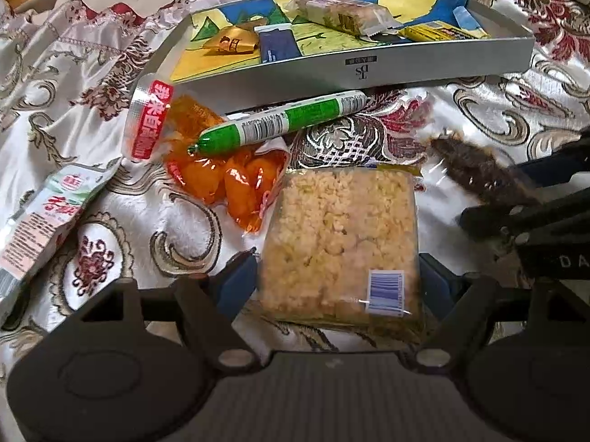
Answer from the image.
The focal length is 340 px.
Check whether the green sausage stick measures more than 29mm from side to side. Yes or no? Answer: No
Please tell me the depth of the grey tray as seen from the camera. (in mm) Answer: 241
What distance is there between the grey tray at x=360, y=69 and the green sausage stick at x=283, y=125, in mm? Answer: 77
